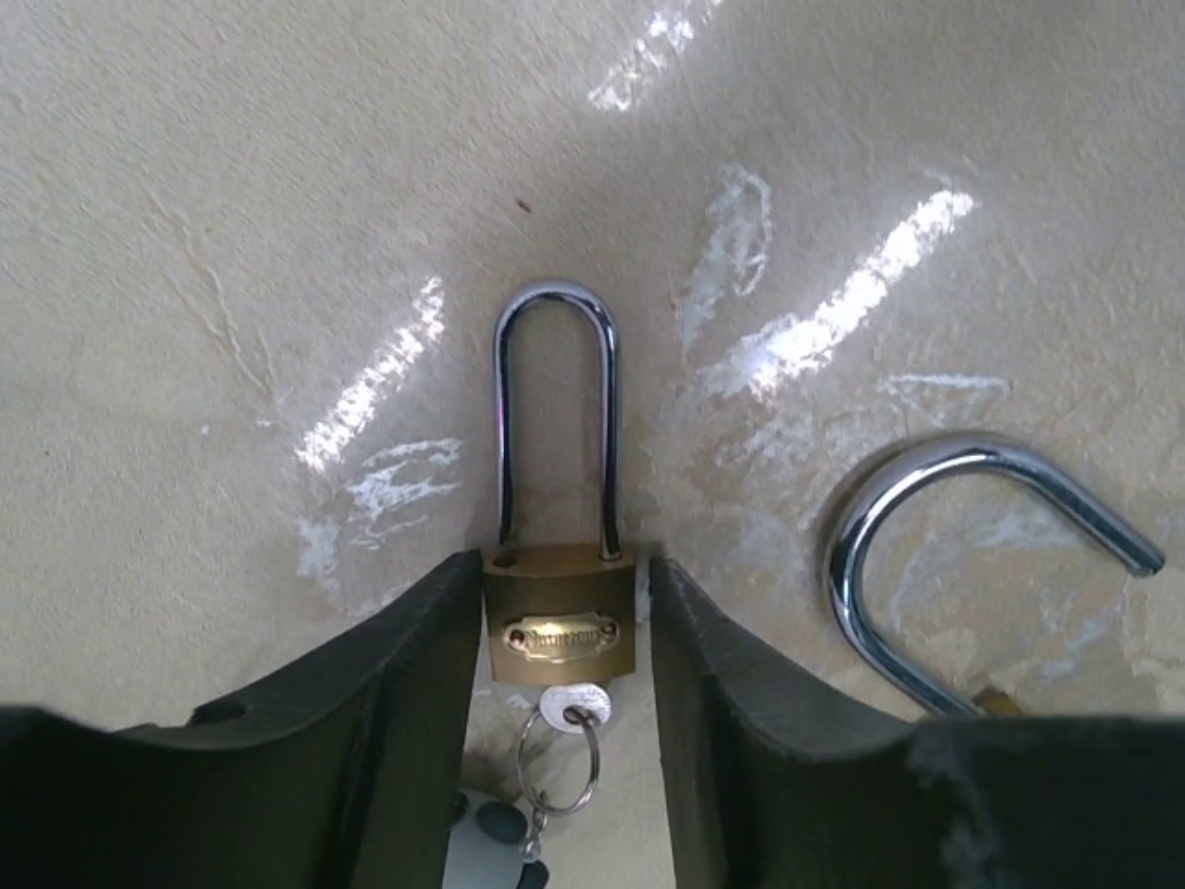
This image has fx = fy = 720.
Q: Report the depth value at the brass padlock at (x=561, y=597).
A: About 14.0 cm.
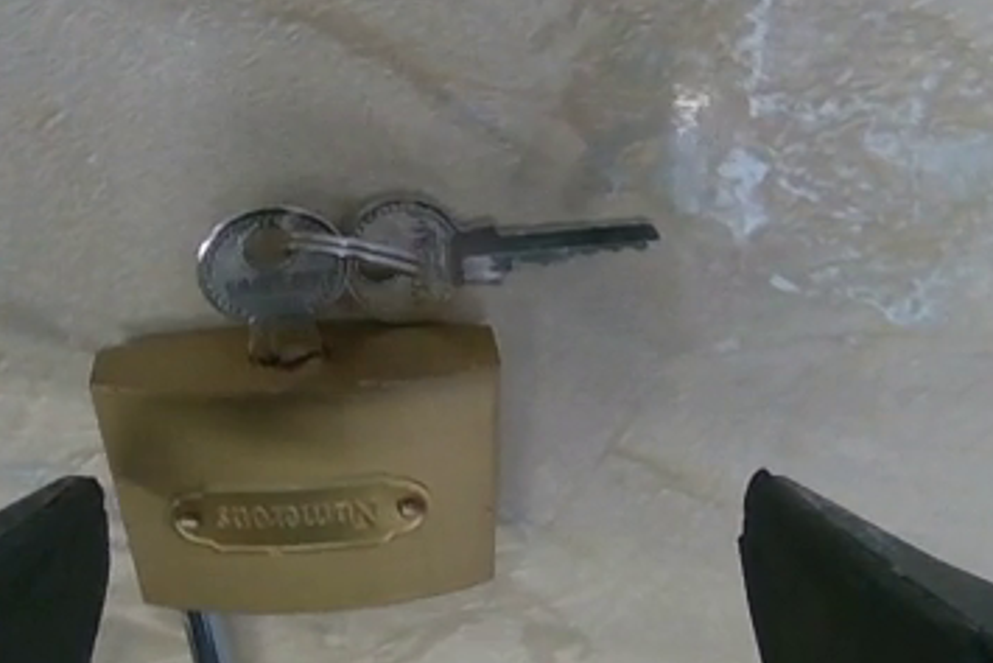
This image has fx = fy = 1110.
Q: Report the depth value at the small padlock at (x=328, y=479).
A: About 15.8 cm.
